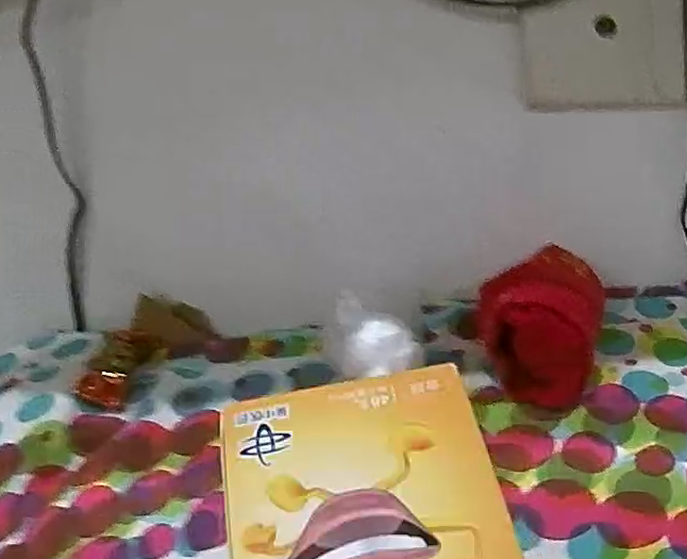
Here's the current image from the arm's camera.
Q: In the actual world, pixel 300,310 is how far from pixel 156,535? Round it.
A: ~17 cm
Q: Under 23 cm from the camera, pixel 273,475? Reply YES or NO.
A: YES
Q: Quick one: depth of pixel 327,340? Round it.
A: Its depth is about 34 cm.
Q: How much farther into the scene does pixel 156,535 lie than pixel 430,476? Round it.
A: Just about 15 cm.
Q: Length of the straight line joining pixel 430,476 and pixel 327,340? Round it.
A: 22 cm or so.
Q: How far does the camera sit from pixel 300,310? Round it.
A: It's roughly 40 cm from the lens.
